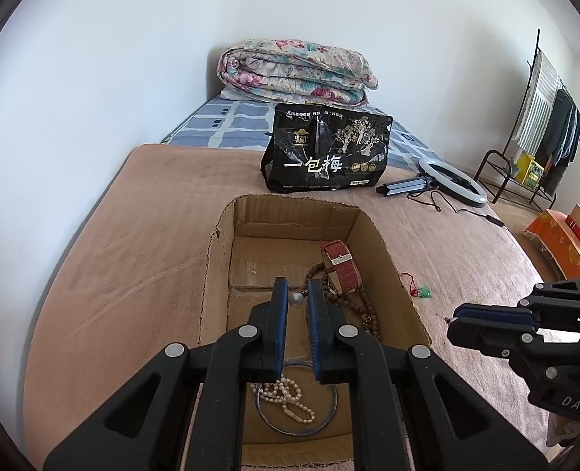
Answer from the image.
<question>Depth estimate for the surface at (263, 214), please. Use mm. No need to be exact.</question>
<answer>289 mm</answer>
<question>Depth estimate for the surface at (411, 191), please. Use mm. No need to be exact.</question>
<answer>473 mm</answer>
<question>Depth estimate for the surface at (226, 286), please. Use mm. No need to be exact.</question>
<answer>236 mm</answer>
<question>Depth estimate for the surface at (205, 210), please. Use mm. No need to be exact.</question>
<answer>333 mm</answer>
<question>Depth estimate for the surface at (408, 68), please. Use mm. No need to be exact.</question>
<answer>1189 mm</answer>
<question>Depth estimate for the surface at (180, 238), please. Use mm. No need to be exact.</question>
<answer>285 mm</answer>
